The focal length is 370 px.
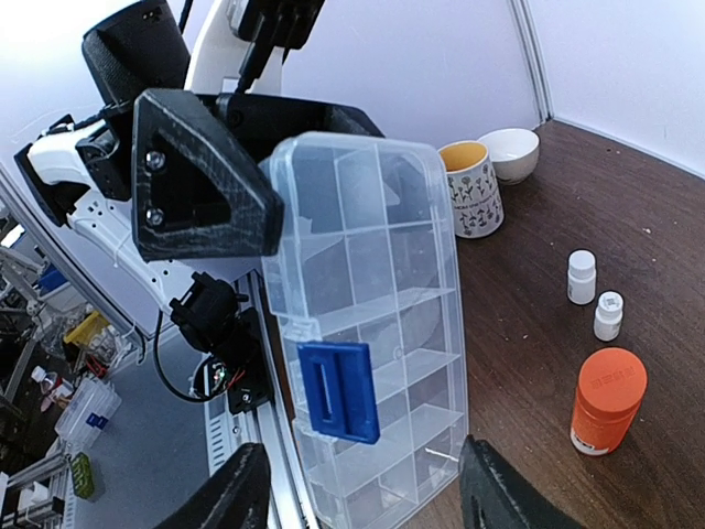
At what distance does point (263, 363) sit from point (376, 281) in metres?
0.447

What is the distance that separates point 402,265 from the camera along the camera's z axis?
11.3cm

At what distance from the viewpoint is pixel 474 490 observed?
0.242 feet

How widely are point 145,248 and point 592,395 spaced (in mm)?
272

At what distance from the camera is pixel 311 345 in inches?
3.48

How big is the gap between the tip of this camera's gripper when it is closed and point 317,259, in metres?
0.056

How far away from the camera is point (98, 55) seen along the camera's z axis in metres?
0.157

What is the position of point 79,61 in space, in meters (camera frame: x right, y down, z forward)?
(-0.439, -0.316, 0.417)

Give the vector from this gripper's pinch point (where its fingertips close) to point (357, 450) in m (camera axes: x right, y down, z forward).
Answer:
(-0.002, 0.000, 0.006)

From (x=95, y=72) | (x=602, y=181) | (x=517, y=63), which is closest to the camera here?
(x=95, y=72)

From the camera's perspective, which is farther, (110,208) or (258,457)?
(110,208)

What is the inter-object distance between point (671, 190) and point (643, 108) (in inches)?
6.71

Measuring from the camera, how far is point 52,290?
2.348ft

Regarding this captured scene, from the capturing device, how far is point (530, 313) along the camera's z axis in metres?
0.399

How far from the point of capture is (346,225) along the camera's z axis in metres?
0.098

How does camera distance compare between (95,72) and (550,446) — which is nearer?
(95,72)

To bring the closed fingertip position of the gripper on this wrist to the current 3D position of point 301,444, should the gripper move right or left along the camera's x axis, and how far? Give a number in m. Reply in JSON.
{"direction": "left", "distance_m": 0.018}

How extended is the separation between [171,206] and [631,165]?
0.654 meters

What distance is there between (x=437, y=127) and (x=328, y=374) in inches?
27.31

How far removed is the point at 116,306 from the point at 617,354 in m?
0.792

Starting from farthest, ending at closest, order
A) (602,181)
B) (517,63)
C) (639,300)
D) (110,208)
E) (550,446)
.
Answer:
(517,63) → (602,181) → (110,208) → (639,300) → (550,446)

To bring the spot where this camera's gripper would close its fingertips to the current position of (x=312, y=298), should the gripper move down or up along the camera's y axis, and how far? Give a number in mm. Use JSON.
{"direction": "up", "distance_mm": 46}

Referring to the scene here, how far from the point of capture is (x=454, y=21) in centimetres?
59.6

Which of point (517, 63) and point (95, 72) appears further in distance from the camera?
point (517, 63)

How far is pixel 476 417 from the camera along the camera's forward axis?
33.9 cm

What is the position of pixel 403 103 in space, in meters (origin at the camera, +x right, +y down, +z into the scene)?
(0.085, -0.293, 0.648)

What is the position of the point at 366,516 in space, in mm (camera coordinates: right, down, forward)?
(3, 81, 101)
